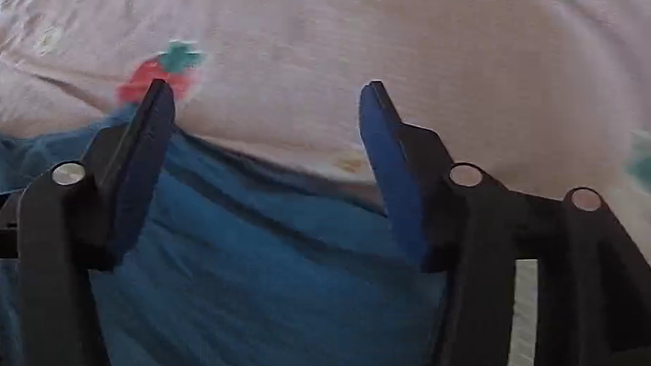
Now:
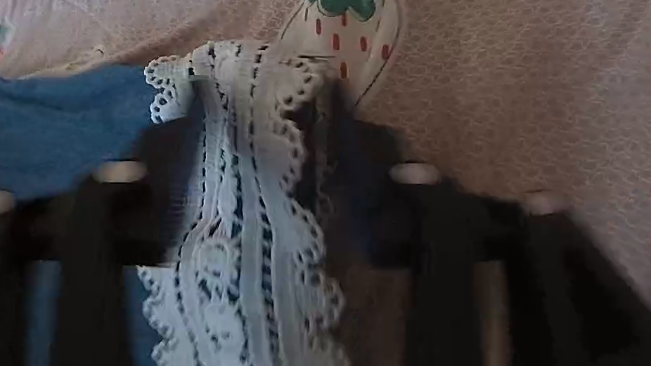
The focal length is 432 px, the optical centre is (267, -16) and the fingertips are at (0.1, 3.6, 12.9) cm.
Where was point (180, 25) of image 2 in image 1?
[496, 162]
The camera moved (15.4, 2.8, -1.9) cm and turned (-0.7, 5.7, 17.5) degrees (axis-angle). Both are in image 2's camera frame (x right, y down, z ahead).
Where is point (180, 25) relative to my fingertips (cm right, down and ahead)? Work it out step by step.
In image 1: (496, 162)
Lens distortion: too large to triangulate
Estimated depth ~ 20.6 cm
Right of the camera = (x - centre x) * depth / focal length = (180 - 267) * 20.6 / 432 = -4.1 cm
Down from the camera = (y - centre y) * depth / focal length = (25 - (-16)) * 20.6 / 432 = 2.0 cm
From the fingertips = (right, down, depth) - fingertips = (-4.1, 2.0, 20.6) - (0.1, 3.6, 12.9) = (-4.2, -1.6, 7.7) cm
If I closed now, would that point be between the fingertips? no
